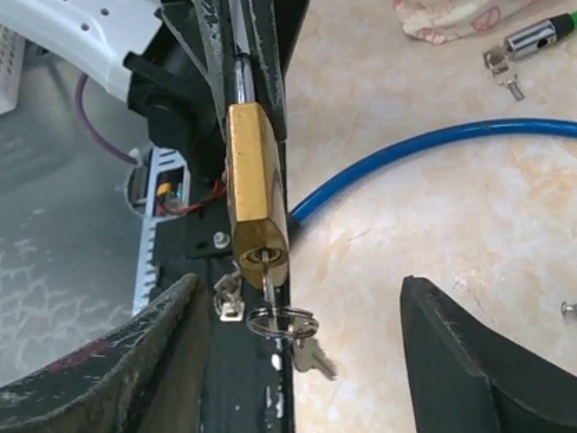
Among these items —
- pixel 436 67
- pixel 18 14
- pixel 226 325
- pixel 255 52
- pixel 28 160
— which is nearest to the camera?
pixel 255 52

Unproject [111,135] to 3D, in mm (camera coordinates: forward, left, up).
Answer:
(631, 182, 84)

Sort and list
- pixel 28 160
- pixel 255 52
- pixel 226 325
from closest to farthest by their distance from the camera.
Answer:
1. pixel 255 52
2. pixel 226 325
3. pixel 28 160

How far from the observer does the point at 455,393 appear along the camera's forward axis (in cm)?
8.7

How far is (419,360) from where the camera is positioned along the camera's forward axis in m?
0.117

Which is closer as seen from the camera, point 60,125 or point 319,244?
point 319,244

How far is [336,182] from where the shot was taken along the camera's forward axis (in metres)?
0.495

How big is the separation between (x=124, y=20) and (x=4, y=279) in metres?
0.286

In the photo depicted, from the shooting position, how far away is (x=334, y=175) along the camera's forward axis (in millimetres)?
500

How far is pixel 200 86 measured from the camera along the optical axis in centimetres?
44.0

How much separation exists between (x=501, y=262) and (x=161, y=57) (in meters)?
0.285

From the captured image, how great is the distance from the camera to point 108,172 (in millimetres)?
604

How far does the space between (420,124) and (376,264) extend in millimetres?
137

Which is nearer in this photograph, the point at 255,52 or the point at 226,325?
the point at 255,52

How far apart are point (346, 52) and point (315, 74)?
38 mm

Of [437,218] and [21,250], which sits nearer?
[437,218]

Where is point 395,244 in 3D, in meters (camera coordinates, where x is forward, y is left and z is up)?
(0.461, -0.083, -0.022)

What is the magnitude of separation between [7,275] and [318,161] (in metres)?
0.309

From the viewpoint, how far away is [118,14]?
42.6cm

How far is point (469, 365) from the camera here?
0.288 feet

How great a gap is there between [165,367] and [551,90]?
18.47 inches

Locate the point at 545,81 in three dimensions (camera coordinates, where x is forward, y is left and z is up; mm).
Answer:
(490, -217, 114)

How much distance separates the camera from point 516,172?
1.496ft
